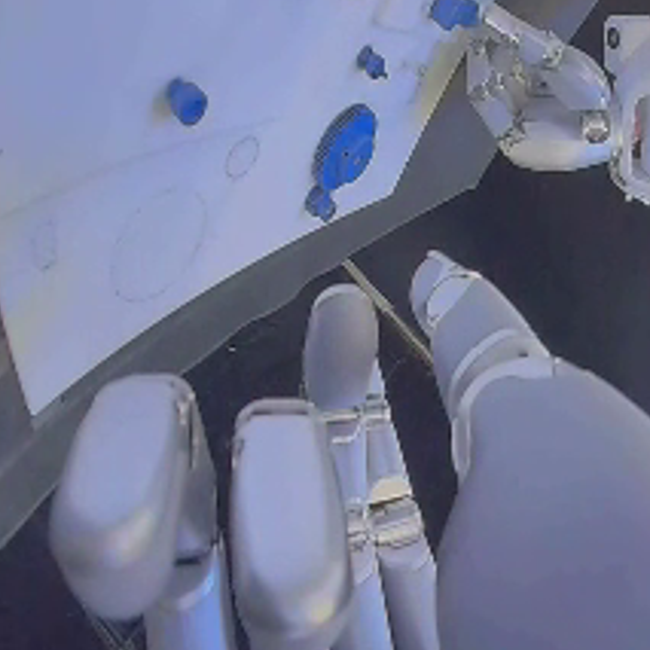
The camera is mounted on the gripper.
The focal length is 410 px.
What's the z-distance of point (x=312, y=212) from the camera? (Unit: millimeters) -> ~345 millimeters.
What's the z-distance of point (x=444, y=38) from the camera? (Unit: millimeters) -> ~319 millimeters.
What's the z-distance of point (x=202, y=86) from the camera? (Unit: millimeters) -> ~178 millimeters.
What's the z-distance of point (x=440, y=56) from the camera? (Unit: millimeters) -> ~346 millimeters.
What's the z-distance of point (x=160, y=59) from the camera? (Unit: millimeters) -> ~152 millimeters.
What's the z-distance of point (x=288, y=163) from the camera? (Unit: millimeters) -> ~292 millimeters.
